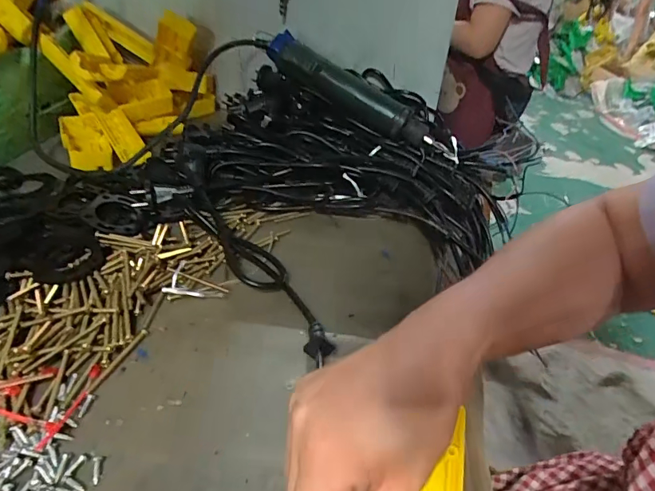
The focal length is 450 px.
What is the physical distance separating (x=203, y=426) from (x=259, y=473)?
0.156 feet

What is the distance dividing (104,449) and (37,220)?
242 mm

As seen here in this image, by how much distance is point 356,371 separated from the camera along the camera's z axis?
0.661 ft

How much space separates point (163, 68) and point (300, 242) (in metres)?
0.389

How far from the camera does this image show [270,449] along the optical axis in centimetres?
26.6

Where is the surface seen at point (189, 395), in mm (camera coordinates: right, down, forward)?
(-90, 98, 295)

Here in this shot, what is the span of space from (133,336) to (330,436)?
20.5cm

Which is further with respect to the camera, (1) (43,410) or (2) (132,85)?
(2) (132,85)

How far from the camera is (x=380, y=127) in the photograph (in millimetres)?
548

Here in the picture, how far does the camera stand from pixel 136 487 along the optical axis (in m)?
0.249

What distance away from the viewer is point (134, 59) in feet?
2.132

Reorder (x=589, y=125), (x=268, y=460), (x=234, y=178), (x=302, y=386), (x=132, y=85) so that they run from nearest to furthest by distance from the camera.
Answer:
1. (x=302, y=386)
2. (x=268, y=460)
3. (x=234, y=178)
4. (x=132, y=85)
5. (x=589, y=125)

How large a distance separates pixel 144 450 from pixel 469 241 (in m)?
0.363

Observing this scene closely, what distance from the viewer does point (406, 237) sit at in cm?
44.5

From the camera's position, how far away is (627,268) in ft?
0.965

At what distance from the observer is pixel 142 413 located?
28.5 cm

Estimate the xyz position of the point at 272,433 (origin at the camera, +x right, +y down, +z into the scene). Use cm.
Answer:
(-3.3, 11.4, 27.4)

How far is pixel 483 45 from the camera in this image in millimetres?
1031

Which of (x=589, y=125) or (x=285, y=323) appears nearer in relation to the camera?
(x=285, y=323)

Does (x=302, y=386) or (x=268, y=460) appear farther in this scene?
(x=268, y=460)

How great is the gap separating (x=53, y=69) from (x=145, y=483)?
1.618ft

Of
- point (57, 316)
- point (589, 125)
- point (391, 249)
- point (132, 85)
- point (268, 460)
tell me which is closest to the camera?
point (268, 460)

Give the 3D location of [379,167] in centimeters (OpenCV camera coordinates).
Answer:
(5.8, -8.6, 49.2)
